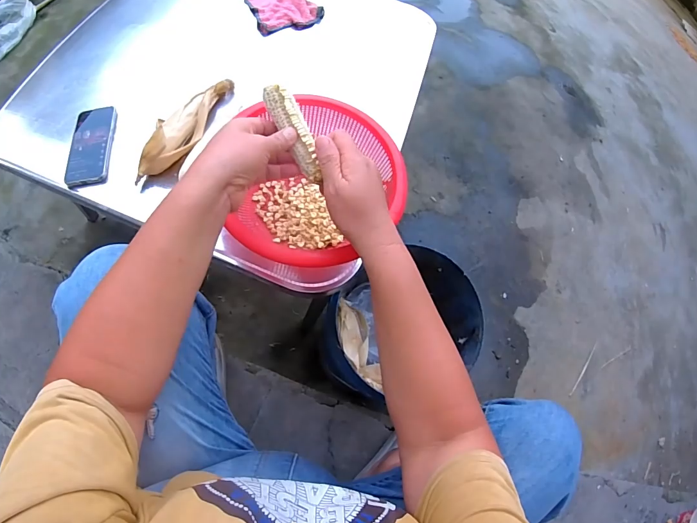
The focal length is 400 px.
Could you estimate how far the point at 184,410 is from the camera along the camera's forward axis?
37.8cm

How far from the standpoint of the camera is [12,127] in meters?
0.52

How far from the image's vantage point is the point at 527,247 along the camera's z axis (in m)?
1.26

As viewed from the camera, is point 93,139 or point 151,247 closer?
point 151,247

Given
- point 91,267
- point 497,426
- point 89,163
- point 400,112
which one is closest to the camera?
point 91,267

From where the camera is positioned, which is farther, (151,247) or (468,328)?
(468,328)

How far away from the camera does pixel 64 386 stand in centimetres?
23.7

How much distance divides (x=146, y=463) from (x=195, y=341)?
0.15m

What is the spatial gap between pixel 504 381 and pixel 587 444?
0.41 metres

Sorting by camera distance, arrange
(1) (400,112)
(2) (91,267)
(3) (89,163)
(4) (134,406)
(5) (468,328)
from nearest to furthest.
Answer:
(4) (134,406)
(2) (91,267)
(3) (89,163)
(1) (400,112)
(5) (468,328)

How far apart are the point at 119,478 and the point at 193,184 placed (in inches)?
9.69

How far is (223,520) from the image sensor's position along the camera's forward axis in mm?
224

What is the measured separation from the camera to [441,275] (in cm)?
81.6

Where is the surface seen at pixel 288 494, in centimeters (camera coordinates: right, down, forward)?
(-4.3, 20.0, 29.4)

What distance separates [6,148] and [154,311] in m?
0.55

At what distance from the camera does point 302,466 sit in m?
0.43

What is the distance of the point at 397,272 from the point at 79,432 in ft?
1.02

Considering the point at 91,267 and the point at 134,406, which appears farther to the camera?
the point at 91,267

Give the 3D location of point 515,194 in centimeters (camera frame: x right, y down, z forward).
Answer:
(60.8, -23.6, 132.6)

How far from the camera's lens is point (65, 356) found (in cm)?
25.8

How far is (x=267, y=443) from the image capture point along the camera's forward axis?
0.70 m

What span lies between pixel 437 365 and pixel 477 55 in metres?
1.73

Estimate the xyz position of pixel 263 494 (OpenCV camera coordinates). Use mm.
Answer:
(-61, 189, 274)
